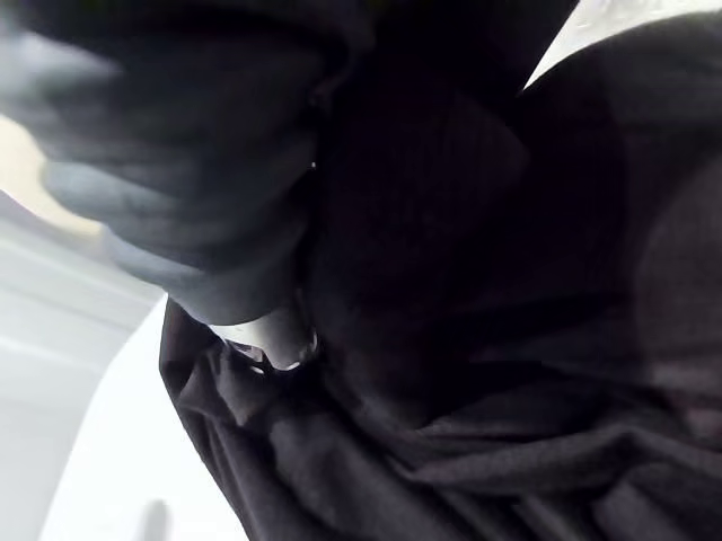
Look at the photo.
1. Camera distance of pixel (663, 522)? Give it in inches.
2.6 in.
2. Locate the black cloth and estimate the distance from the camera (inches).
(452, 428), 3.5 in
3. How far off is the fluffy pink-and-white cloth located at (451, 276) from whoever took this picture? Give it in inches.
I don't see a fluffy pink-and-white cloth.
